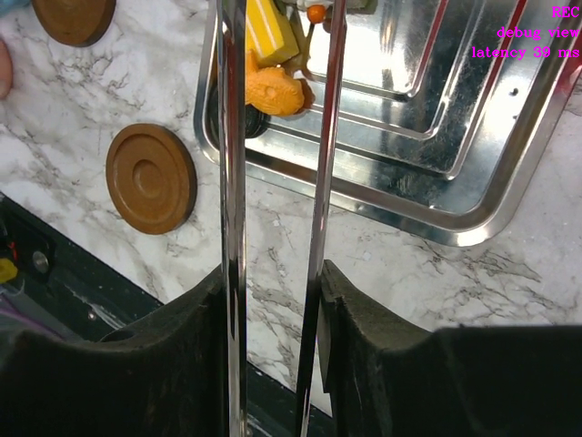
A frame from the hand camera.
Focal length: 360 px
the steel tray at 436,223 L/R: right
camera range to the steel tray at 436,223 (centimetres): 25.3
